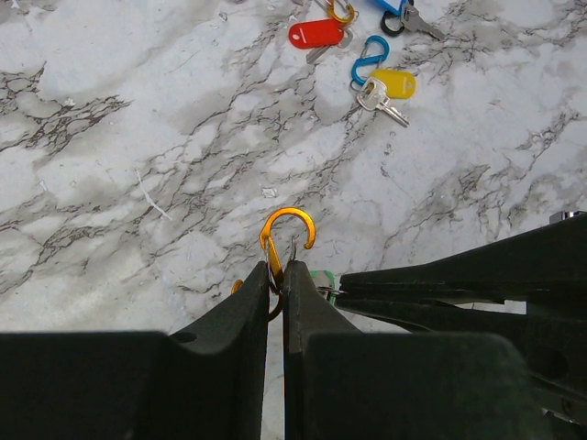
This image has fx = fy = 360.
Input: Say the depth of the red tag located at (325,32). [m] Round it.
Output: 0.30 m
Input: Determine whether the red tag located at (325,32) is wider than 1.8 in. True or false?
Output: False
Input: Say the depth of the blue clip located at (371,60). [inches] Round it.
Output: 12 in
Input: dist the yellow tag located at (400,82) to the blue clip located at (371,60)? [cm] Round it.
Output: 3 cm
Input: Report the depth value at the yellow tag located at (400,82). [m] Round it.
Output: 0.31 m
